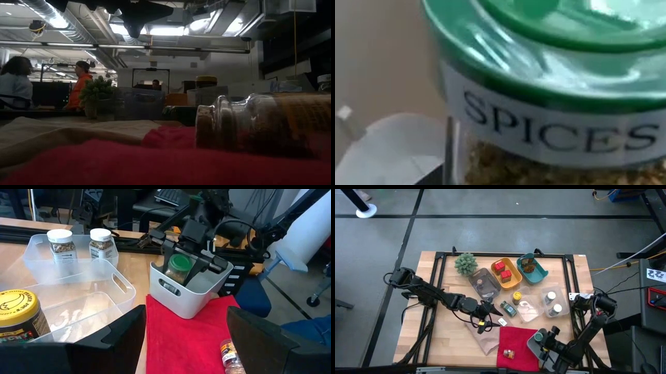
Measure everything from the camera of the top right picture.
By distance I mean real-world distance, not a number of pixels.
1. How far would I have to move to get from the spot at (428, 99) to the spot at (369, 34) in a straight line?
1.5 in.
2. Find the distance between the spot at (657, 56) and the green-capped spice jar at (590, 79).
0.3 in.
3. Which sits further from the lens, the spot at (369, 34) or the green-capped spice jar at (590, 79)?
The spot at (369, 34).
4. Distance from camera: which is greater, the spot at (657, 56) or the spot at (428, 99)?
The spot at (428, 99).
